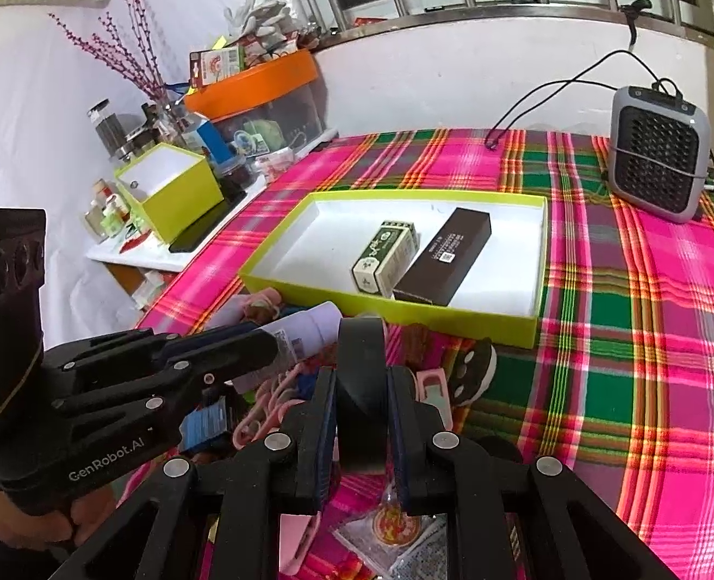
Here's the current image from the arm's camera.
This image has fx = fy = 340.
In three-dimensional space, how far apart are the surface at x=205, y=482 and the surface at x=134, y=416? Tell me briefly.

The surface at x=134, y=416 lies at a distance from the surface at x=205, y=482 of about 0.045 metres.

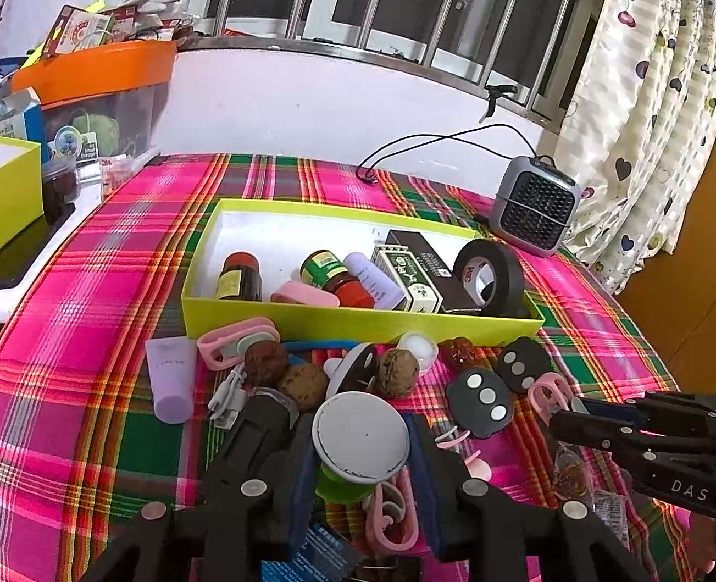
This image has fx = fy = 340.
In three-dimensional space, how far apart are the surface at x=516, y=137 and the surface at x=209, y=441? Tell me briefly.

The surface at x=209, y=441 lies at a distance from the surface at x=516, y=137 of about 0.853 metres.

